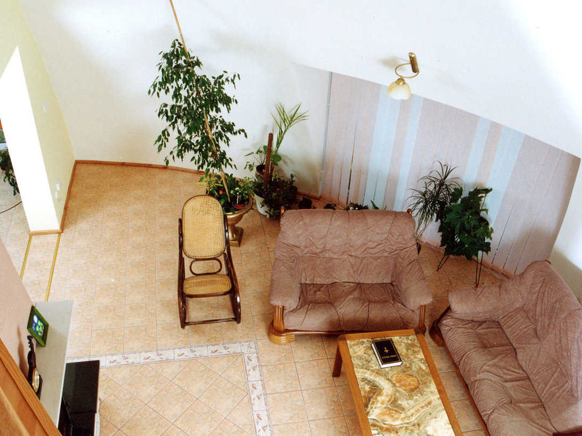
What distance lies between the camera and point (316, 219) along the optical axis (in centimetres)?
510

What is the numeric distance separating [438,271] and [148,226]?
3838 mm

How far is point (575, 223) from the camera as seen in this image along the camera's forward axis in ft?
14.7

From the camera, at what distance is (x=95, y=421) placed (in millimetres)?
3809

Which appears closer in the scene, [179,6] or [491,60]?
[491,60]

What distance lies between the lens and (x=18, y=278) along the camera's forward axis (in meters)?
3.18

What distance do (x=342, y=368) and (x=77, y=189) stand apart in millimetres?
4726

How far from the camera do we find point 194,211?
537 cm

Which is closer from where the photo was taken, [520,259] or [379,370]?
[379,370]

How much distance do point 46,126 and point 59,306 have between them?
351cm

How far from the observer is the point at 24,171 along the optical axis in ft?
19.1

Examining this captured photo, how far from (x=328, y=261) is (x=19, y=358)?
10.3 ft

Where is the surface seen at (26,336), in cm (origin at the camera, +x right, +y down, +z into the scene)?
(-167, 75, 307)

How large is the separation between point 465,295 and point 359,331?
3.59ft

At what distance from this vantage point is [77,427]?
3.69 metres

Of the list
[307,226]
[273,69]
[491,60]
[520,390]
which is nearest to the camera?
[491,60]

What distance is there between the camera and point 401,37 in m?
3.57

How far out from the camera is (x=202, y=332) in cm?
518

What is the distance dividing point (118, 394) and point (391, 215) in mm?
3228

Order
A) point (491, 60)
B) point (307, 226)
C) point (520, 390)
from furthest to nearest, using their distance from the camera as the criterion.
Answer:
point (307, 226), point (520, 390), point (491, 60)

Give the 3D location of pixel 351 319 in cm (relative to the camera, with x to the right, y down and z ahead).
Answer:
(61, 103, 488)

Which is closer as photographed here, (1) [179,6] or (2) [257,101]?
(1) [179,6]

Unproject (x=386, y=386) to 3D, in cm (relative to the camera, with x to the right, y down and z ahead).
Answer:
(82, 144, 417)
